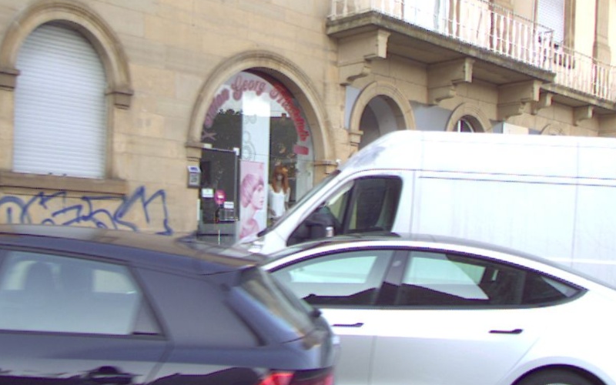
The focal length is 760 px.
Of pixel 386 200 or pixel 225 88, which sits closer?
pixel 386 200

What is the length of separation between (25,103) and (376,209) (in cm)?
448

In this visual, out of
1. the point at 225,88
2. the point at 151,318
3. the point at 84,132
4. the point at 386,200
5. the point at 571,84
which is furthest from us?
the point at 571,84

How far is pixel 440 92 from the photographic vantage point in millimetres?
14817

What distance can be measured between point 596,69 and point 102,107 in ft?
45.0

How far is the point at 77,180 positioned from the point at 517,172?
503 cm

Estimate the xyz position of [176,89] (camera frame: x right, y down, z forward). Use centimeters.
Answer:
(-182, -136, 1047)

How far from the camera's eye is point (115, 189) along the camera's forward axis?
9.61m

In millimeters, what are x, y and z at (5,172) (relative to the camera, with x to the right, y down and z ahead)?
(-3497, -241, 8481)

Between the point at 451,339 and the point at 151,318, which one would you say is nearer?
the point at 151,318

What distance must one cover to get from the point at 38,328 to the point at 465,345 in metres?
3.00

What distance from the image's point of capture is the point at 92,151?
9657 mm

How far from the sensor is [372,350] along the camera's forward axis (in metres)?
5.15

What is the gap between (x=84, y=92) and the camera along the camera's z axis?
9607mm

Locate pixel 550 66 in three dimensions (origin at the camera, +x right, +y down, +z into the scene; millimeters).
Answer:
(4782, -2383, 16429)

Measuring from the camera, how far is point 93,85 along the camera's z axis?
9716 mm

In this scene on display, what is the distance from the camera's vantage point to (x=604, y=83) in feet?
66.5

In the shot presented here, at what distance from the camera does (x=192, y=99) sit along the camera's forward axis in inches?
420

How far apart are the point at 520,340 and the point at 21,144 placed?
20.8ft

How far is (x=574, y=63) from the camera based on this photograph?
18.8m

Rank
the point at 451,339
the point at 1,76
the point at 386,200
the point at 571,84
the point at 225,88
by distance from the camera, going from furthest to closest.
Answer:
the point at 571,84 → the point at 225,88 → the point at 1,76 → the point at 386,200 → the point at 451,339

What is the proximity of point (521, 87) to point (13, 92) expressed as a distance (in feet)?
36.2
